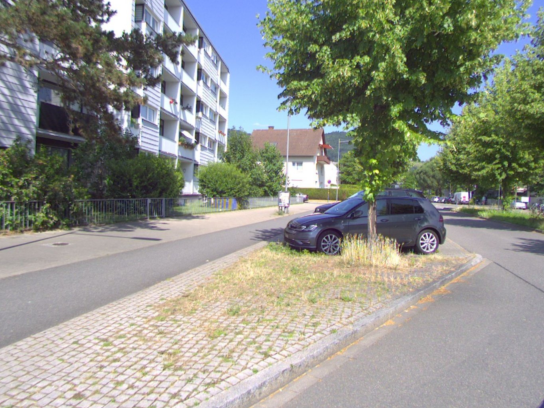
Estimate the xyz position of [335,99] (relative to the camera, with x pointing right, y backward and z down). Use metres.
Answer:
(1.14, -7.21, -1.81)

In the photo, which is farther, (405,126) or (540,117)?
(540,117)

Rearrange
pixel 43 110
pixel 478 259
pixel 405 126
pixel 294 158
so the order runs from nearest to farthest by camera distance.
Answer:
pixel 405 126 < pixel 478 259 < pixel 43 110 < pixel 294 158

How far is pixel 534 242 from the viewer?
43.4 ft

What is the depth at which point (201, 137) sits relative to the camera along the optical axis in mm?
34619

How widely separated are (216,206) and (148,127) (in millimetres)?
6193

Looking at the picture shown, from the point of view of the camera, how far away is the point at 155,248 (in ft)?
29.3

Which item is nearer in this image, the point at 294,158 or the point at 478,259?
the point at 478,259

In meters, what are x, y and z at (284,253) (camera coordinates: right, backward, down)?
(0.27, -8.85, 1.05)

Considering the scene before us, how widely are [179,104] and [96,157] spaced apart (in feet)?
40.9

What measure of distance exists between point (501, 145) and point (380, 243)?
21724mm

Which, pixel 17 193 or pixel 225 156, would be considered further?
pixel 225 156

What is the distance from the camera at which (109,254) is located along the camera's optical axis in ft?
25.7

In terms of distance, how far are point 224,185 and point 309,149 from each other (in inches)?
1572

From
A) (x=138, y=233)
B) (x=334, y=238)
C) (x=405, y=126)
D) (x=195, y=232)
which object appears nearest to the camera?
(x=405, y=126)

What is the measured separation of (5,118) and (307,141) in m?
52.1

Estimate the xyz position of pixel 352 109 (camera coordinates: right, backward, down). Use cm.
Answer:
(142, -709, -163)

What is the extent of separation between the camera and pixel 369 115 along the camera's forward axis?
24.8ft

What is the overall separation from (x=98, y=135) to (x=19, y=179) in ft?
14.7

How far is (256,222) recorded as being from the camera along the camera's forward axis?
56.0 ft

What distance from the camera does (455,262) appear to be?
8378 millimetres

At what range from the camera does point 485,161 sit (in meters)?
26.4

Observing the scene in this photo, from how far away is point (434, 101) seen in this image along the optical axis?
6948 millimetres
